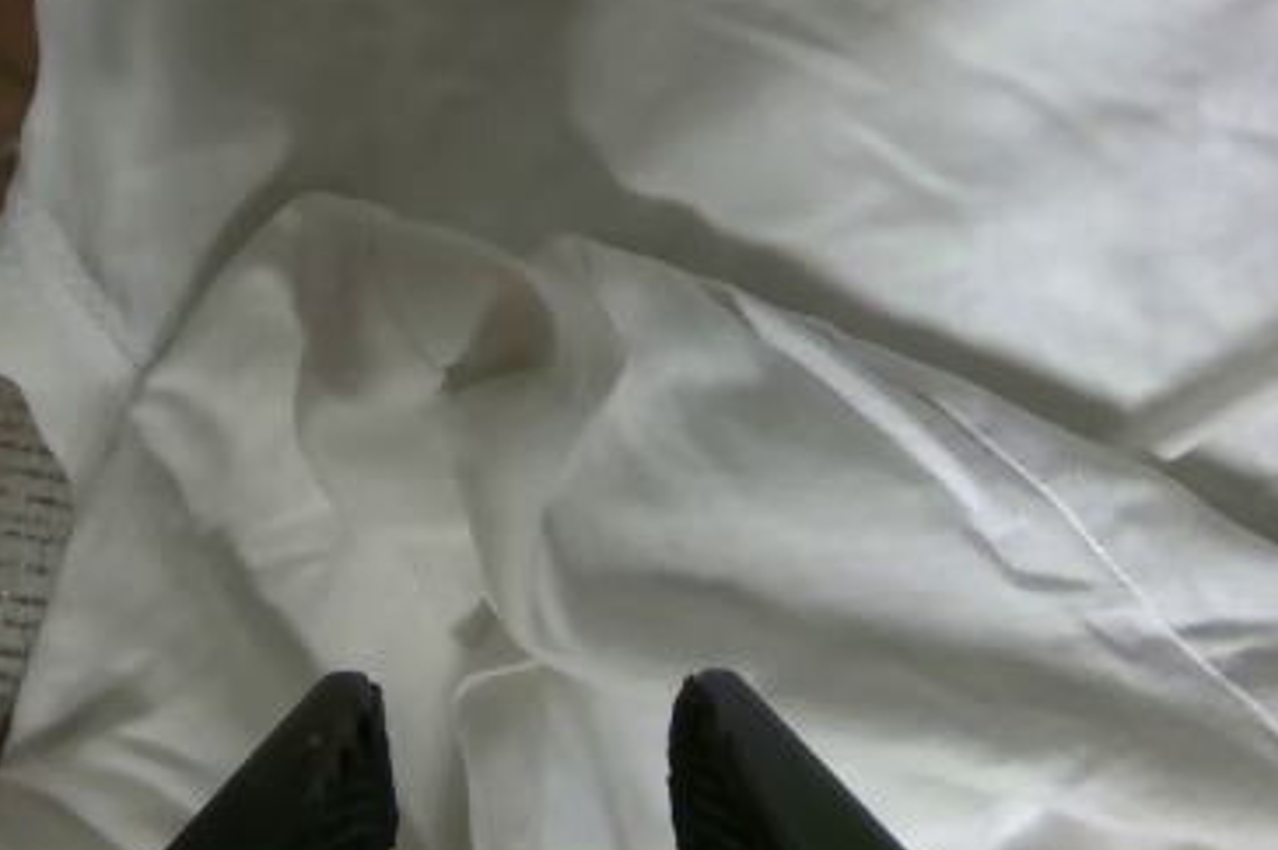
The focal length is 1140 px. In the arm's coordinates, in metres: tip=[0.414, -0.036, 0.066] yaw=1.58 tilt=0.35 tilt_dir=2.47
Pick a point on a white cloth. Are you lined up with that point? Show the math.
White cloth: at (1059, 29)
Going straight down, the gripper lands at: (418, 465)
Offset right in the image ≈ 0.101 m
Offset up in the image ≈ 0.065 m
Image right, in the arm's axes = (cos(yaw), sin(yaw)) = (cos(1.58), sin(1.58)) = (-0.009, 1.000)
Image up, in the arm's axes = (-sin(yaw), cos(yaw)) = (-1.000, -0.009)
Move = offset right × image right + offset up × image up = 0.101 × (-0.009, 1.000) + 0.065 × (-1.000, -0.009) = (-0.066, 0.100) m
New position = tip + move = (0.414, -0.036) + (-0.066, 0.100) = (0.348, 0.064) m
Distance to move = √((-0.066)² + 0.100²) = 0.120 m
Lined up (within 0.02 m)? 0.120 ≥ 0.02, so no
